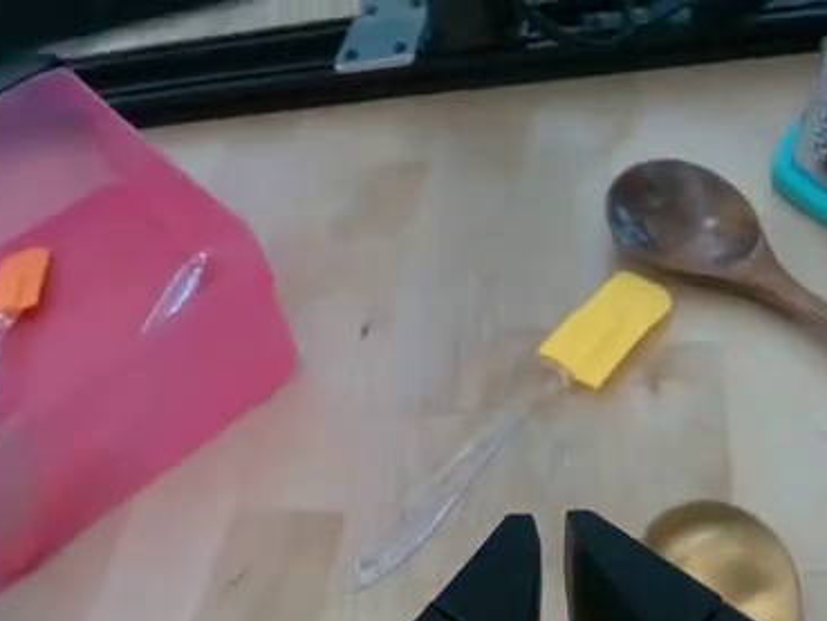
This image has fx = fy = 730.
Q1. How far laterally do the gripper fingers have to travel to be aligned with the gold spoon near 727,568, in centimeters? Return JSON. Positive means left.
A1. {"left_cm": -6.1}

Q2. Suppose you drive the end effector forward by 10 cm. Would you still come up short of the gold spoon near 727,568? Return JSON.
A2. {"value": false}

